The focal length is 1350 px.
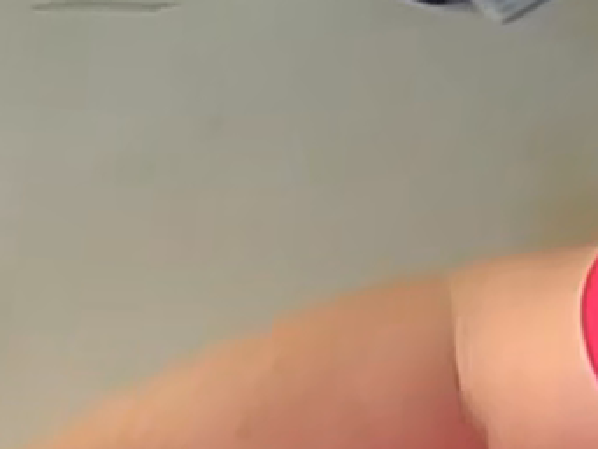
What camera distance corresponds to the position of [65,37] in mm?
627

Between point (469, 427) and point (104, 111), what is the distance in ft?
0.865

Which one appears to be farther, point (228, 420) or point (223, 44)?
point (223, 44)

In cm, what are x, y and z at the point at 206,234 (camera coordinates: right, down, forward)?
(-4.3, 0.5, 62.9)

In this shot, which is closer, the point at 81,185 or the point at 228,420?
the point at 228,420

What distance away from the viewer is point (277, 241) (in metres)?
0.635

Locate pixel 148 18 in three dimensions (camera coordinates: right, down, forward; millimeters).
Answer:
(-73, -99, 646)

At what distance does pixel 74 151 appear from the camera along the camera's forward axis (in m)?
0.608

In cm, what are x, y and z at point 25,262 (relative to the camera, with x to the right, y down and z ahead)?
(-12.1, 1.7, 59.4)

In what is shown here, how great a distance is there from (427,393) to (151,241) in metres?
0.225

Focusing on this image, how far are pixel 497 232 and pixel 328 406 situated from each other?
0.247 m

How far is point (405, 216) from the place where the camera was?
0.642 meters

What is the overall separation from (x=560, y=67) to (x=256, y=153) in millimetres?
157

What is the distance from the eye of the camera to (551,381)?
41.3 centimetres

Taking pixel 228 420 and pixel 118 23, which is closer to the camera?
pixel 228 420

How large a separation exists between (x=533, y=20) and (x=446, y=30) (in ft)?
0.150

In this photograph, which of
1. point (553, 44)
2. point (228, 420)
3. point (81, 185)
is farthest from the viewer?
point (553, 44)

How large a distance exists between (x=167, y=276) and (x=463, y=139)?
0.155 m

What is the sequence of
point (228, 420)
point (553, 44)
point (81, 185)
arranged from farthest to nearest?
point (553, 44)
point (81, 185)
point (228, 420)

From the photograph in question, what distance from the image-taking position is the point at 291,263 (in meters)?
0.638

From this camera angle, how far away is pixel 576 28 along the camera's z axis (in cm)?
68.7

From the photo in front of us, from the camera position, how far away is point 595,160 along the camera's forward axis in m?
0.653

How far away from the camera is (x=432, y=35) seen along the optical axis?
2.192 ft
